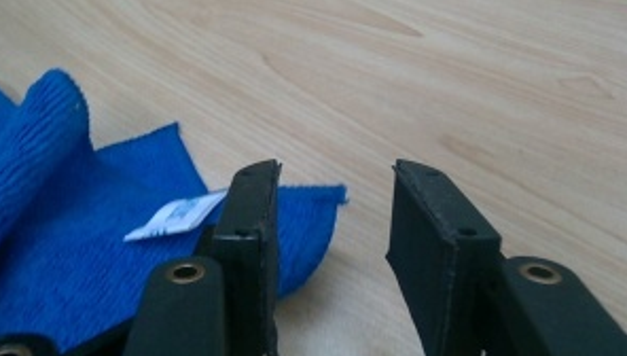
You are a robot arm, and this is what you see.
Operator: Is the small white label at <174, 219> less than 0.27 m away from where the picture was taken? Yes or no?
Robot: yes
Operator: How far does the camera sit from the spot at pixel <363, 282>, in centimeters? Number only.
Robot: 15.2
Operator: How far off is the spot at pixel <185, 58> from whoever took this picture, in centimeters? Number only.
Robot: 21.7
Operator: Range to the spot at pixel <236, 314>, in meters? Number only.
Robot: 0.077
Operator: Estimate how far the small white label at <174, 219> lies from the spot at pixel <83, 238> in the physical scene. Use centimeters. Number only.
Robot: 3.1
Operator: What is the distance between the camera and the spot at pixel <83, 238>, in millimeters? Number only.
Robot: 152
